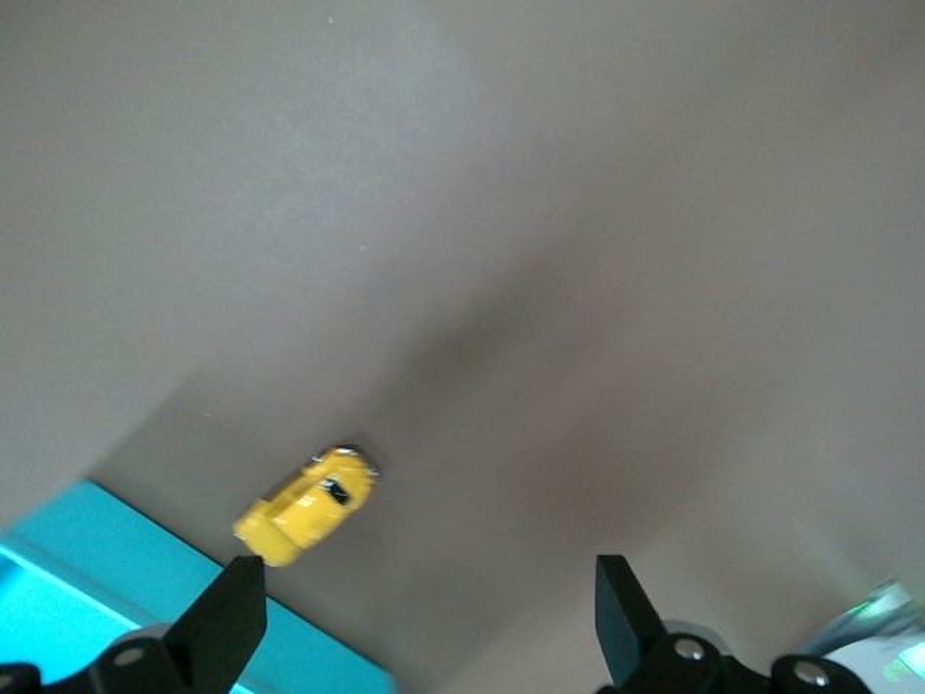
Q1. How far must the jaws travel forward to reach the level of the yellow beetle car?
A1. 22.6 cm

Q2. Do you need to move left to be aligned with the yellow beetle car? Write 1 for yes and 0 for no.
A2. 1

